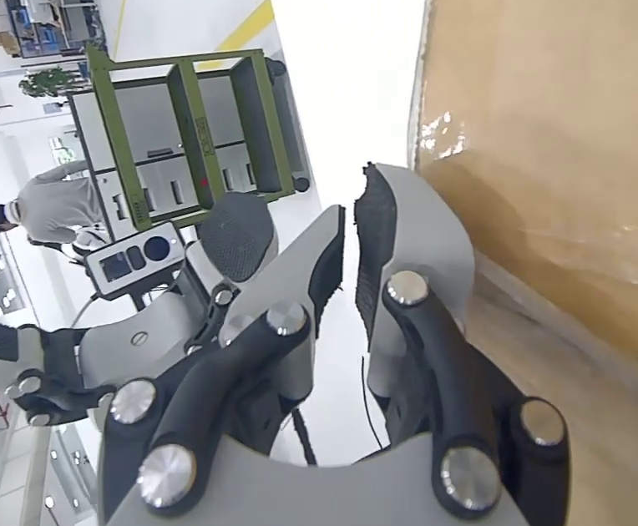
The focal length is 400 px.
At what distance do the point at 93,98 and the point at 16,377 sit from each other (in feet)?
5.911

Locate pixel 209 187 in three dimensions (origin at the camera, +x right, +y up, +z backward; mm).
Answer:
(-473, 307, -1626)

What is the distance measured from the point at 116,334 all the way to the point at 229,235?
0.256 ft

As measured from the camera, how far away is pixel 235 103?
1.743 meters

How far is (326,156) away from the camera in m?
0.475

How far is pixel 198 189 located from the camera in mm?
1785

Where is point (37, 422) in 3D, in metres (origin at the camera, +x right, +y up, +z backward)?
(-0.136, -0.076, -0.201)

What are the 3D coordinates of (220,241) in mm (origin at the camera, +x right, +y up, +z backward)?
(-55, 11, -214)

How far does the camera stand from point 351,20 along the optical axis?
352mm

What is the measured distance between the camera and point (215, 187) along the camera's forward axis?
5.185ft

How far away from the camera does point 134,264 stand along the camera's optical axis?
0.287m

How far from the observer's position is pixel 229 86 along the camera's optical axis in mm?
1709

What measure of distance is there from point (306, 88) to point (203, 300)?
330 mm

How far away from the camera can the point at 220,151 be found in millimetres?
1784

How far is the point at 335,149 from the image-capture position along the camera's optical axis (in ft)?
1.486
